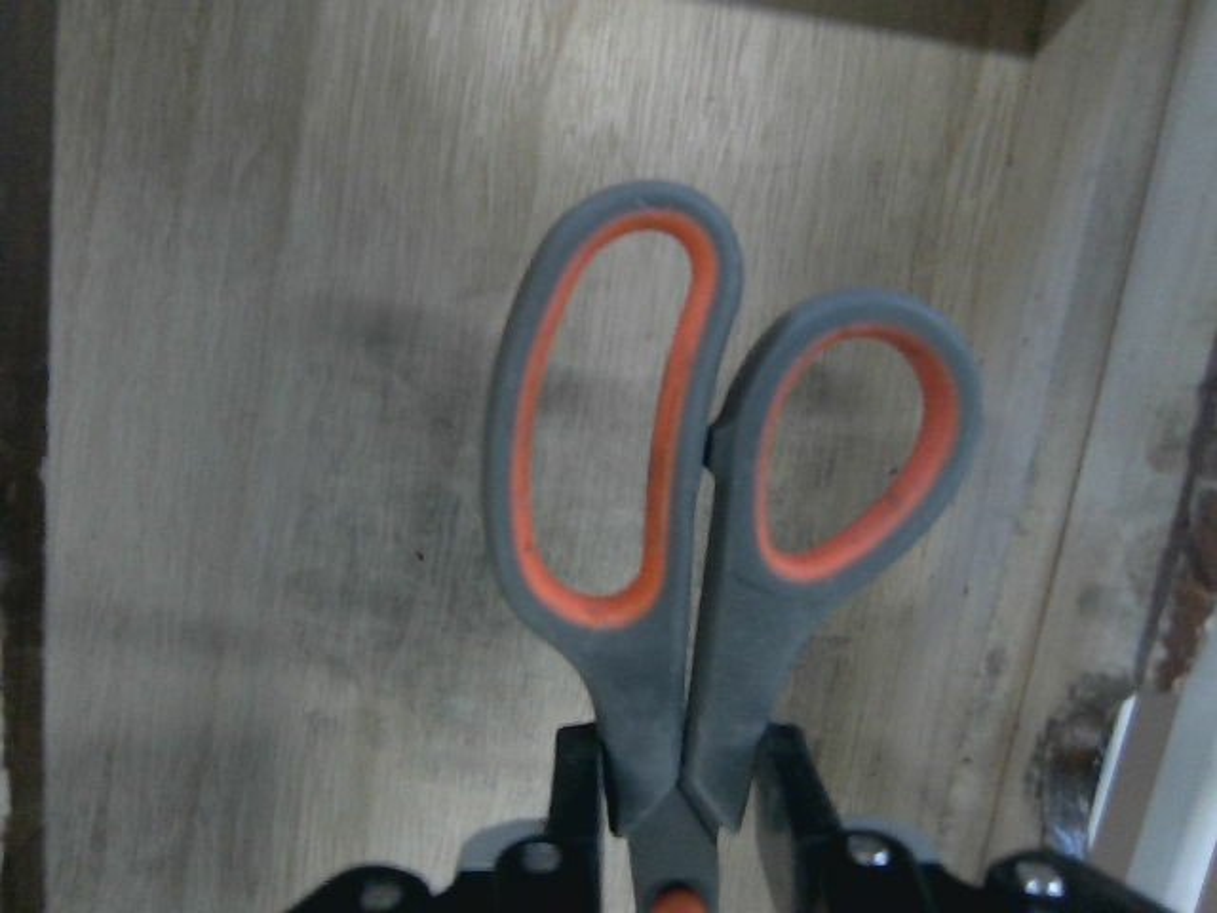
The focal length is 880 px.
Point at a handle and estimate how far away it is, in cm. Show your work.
Location: (622, 638)
Endpoints: (484, 487), (691, 513)
Size in pixels = √((691 - 484)² + (513 - 487)²) = 209 px
True size ≈ 3.4 cm
Distance from the camera = focal length × true size / size in pixels = 880 × 3.4 / 209 = 14.3 cm
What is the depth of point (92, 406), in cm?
19.6
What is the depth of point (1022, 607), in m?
0.167
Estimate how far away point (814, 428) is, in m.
0.200
